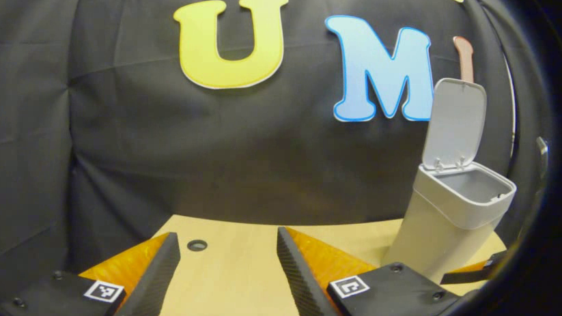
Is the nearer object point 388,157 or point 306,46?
point 306,46

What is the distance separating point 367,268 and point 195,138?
561 mm

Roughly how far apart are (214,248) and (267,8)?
0.764m

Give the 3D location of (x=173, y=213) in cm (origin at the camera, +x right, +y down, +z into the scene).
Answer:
(-34.5, 21.8, 64.0)

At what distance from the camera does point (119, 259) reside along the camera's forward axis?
0.275ft

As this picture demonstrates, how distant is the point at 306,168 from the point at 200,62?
0.434 meters

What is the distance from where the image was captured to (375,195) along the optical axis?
62.5 centimetres

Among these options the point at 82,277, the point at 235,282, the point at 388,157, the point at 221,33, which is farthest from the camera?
the point at 388,157

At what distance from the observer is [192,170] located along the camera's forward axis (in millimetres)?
592

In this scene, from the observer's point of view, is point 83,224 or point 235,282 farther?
point 83,224

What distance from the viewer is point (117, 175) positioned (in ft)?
1.954

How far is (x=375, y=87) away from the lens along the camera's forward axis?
1.736 ft

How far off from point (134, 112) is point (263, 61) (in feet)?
1.380

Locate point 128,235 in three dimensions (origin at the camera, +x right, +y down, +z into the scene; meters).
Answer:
(-0.583, 0.379, 0.671)

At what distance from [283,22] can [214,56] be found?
8.78 inches

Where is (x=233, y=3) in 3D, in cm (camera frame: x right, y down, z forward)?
(-10.2, -49.6, 46.2)

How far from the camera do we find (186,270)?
430 mm

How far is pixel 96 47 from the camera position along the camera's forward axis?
45.9 cm

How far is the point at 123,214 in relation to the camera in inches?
25.36

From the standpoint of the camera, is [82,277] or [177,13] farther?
[177,13]

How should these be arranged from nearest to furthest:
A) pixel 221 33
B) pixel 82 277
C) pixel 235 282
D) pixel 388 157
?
pixel 82 277 < pixel 235 282 < pixel 221 33 < pixel 388 157

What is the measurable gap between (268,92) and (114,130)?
51.2 centimetres

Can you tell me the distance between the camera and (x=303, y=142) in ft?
1.875
